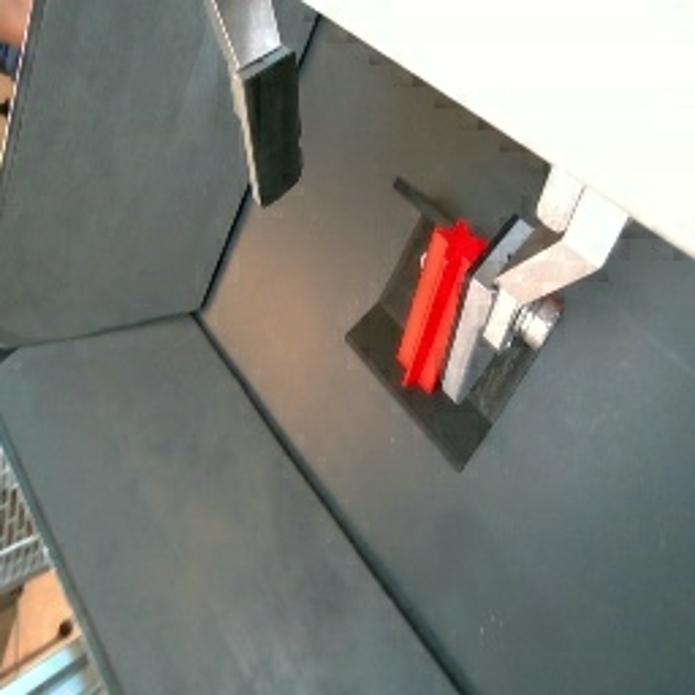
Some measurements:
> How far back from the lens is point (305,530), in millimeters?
390 millimeters
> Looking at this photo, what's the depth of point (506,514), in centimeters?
32.6 centimeters
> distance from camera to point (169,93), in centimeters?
39.1 centimeters
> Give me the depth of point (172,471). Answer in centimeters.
41.0 centimeters
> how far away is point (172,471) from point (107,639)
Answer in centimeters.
11.5 centimeters
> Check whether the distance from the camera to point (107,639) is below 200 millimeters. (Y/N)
N
